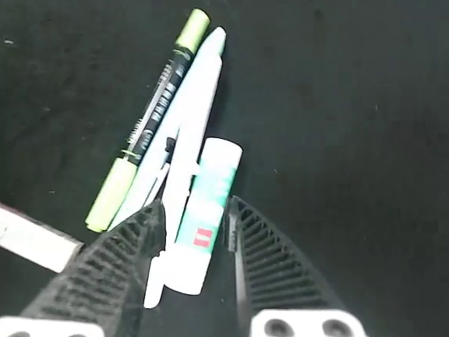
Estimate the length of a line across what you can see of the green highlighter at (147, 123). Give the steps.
True size ≈ 13.8 cm
Opposite edges: (94, 230), (203, 12)
Apparent size = sqrt((203 - 94)^2 + (230 - 12)^2) = 244 px
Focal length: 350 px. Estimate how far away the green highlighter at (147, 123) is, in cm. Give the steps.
Distance = focal length * true size / apparent size = 350 * 13.8 / 244 = 19.8 cm
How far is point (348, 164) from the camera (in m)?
0.20
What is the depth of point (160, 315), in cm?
18.9
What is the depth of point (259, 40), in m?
0.21
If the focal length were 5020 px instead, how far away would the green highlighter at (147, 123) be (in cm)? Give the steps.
Distance = focal length * true size / apparent size = 5020 * 13.8 / 244 = 283.9 cm
